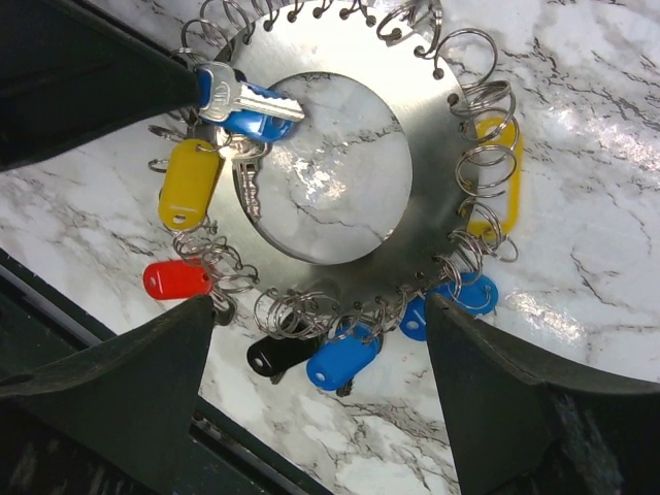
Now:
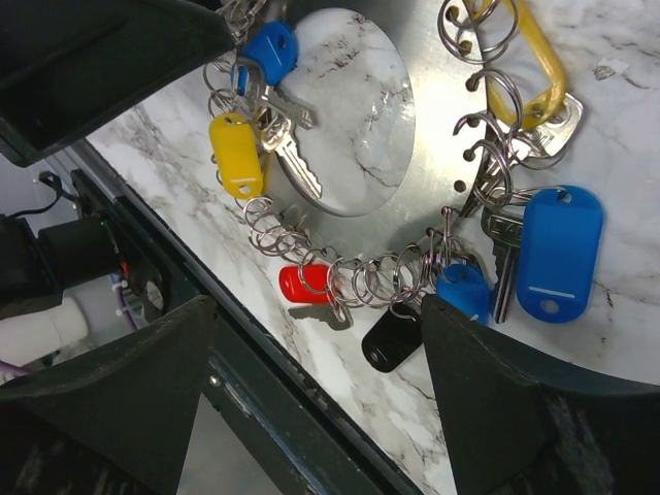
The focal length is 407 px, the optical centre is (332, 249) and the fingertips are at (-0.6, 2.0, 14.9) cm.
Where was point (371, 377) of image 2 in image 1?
[287, 397]
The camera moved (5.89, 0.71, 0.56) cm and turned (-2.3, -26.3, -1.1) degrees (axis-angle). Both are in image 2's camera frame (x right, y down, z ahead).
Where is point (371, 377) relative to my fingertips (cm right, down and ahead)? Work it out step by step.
Match in image 1: (287, 397)
Lens distortion: small
Corrected for the turn = (287, 397) rotated by (2.3, 26.3, 1.1) degrees = (476, 387)
Shift in x = 476 - 371 = 105 px
Pixels from centre = 476 - 332 = 144 px
Depth = (focal length × move right - pixels from centre × move ahead) / shift = (407 × 5.89 - 144 × 0.56) / 105 = (2397.23 - 80.64) / 105 = 2316.59 / 105 = 22.1 cm
Right of the camera = (x - centre x) × depth / focal length = (371 - 332) × 22.1 / 407 = 2.1 cm
Down from the camera = (y - centre y) × depth / focal length = (377 - 249) × 22.1 / 407 = 7.0 cm
Offset = (right, down, depth) - fingertips = (2.1, 7.0, 22.1) - (-0.6, 2.0, 14.9) = (2.7, 5.0, 7.2) cm
Between the fingers? no
